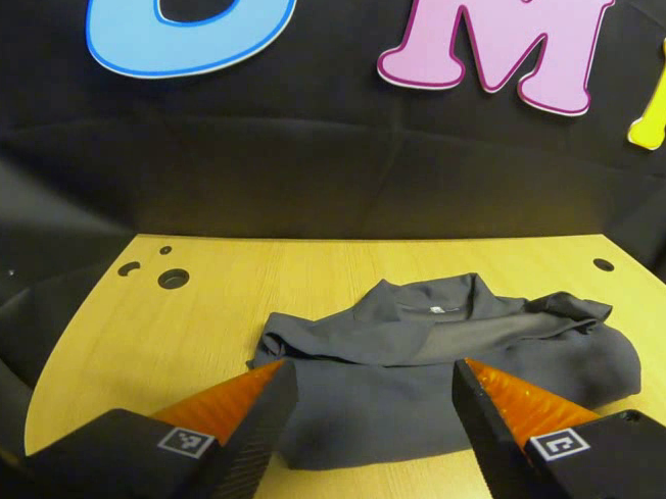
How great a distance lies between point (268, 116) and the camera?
0.389 meters

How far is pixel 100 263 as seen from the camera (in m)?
0.539

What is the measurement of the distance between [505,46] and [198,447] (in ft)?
1.662

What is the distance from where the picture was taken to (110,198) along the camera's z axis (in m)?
0.472

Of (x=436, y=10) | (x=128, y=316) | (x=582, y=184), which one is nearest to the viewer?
(x=436, y=10)

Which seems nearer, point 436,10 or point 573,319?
point 436,10

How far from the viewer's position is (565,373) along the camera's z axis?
313mm

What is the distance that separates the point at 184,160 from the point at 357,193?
0.273 meters

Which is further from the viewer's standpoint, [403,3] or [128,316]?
[128,316]

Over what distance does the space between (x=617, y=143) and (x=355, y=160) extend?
1.676 ft

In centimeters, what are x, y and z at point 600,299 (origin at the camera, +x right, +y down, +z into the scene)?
(49.3, 12.2, 45.7)

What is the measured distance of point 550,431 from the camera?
0.076 metres

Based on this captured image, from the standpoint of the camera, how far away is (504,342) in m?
0.378

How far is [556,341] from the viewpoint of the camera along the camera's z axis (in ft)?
1.185

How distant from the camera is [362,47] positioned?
32.2cm

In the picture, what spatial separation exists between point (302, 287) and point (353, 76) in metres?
0.345

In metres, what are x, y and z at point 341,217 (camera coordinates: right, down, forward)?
(0.014, -0.060, 0.544)
